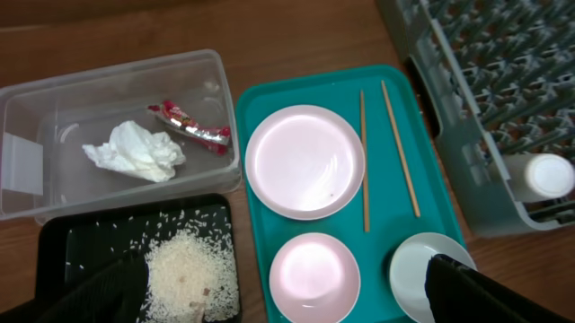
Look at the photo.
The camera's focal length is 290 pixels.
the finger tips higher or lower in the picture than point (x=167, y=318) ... higher
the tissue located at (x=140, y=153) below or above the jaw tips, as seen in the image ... above
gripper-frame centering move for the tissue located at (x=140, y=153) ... left by 22.0 cm, down by 10.6 cm
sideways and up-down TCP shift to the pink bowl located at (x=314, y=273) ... right by 3.8 cm, down by 25.7 cm
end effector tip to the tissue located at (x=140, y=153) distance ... 40.2 cm
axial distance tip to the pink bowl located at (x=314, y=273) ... 23.7 cm
